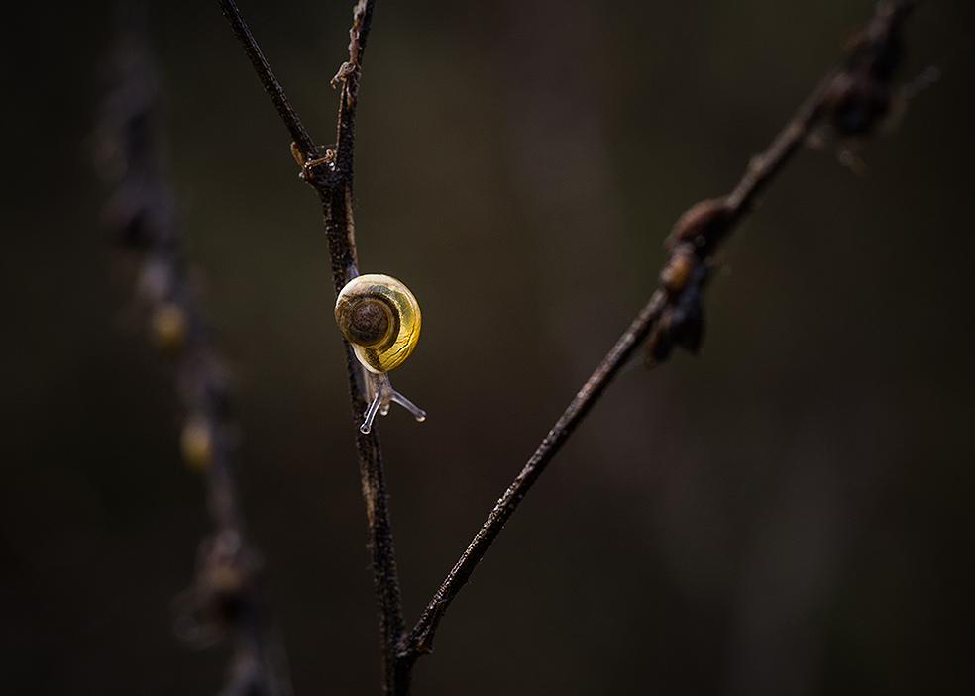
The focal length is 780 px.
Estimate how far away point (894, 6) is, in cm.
8.6
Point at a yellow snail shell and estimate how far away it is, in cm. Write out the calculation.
Location: (379, 335)
Endpoints: (373, 273), (386, 412)
Span in pixels = sqrt((386 - 373)**2 + (412 - 273)**2) = 140 px
Physical span ~ 1.6 cm
Distance = focal length * physical span / span in pixels = 780 * 1.6 / 140 = 8.9 cm
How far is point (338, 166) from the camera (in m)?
0.083
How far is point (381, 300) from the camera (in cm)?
8.8
